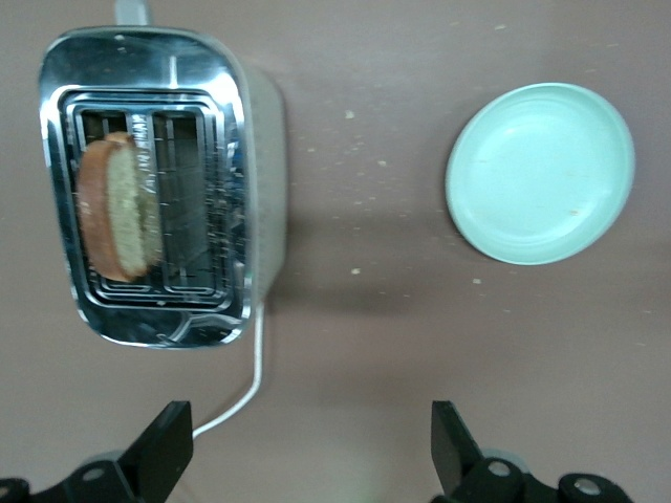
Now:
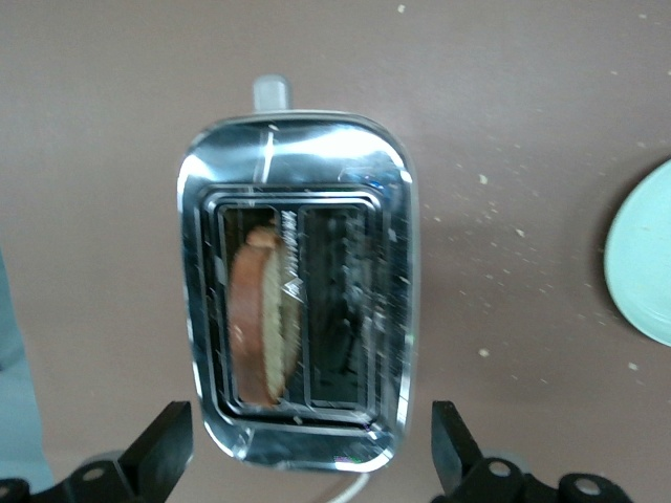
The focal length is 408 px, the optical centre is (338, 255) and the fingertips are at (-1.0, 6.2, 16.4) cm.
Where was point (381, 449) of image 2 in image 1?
[232, 326]
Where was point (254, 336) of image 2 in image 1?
[101, 212]
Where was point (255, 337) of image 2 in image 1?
[101, 213]
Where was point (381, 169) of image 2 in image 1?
[214, 78]
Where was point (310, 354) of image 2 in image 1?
[167, 243]
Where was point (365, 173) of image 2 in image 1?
[200, 81]
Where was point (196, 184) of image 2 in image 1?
[53, 87]
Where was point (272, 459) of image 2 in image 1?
[140, 338]
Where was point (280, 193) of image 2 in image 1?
[130, 98]
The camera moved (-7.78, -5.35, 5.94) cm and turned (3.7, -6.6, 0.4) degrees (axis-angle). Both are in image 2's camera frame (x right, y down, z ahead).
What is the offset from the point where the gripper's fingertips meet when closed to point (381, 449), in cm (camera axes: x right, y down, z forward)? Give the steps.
In image 1: (232, 326)
Lens distortion: small
With the camera's turn undone = (232, 326) rotated by (-3.7, 6.6, -0.4) degrees = (280, 352)
Disparity in x = 280 - 381 = -101 px
Pixels from centre = 280 - 338 = -58 px
Depth = (focal length * move right - pixels from centre * move ahead) / disparity = (408 * (-7.78) - (-58) * 5.94) / (-101) = (-3174.24 - (-344.52)) / (-101) = -2829.72 / (-101) = 28.0 cm
Right of the camera = (x - centre x) * depth / focal length = (381 - 338) * 28.0 / 408 = 3.0 cm
Down from the camera = (y - centre y) * depth / focal length = (449 - 255) * 28.0 / 408 = 13.3 cm
Offset = (right, down, depth) - fingertips = (3.0, 13.3, 28.0) - (-1.0, 6.2, 16.4) = (4.0, 7.1, 11.6) cm
Between the fingers? no
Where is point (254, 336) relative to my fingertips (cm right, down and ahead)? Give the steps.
In image 1: (101, 212)
Lens distortion: small
With the camera's turn undone = (101, 212) rotated by (-3.7, 6.6, -0.4) degrees = (161, 242)
Disparity in y = 242 - 336 = -94 px
Pixels from centre = 242 - 255 = -13 px
Depth = (focal length * move down - pixels from centre * move ahead) / disparity = (408 * (-5.35) - (-13) * 5.94) / (-94) = (-2182.8 - (-77.22)) / (-94) = -2105.58 / (-94) = 22.4 cm
Right of the camera = (x - centre x) * depth / focal length = (254 - 338) * 22.4 / 408 = -4.6 cm
Down from the camera = (y - centre y) * depth / focal length = (336 - 255) * 22.4 / 408 = 4.4 cm
Offset = (right, down, depth) - fingertips = (-4.6, 4.4, 22.4) - (-1.0, 6.2, 16.4) = (-3.6, -1.8, 6.0) cm
Between the fingers? no
